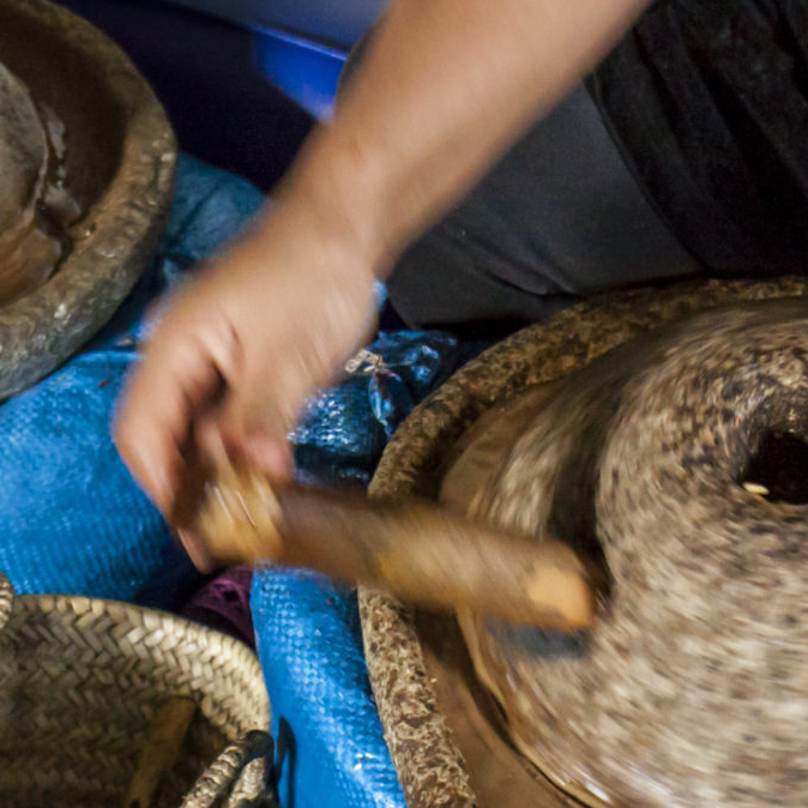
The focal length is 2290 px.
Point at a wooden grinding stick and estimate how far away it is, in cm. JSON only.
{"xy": [397, 549], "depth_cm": 76.5}
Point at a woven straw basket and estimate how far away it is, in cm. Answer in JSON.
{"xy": [47, 797], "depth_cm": 115.9}
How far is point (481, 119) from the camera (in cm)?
88.1
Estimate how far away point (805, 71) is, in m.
1.062
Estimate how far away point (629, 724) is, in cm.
82.0
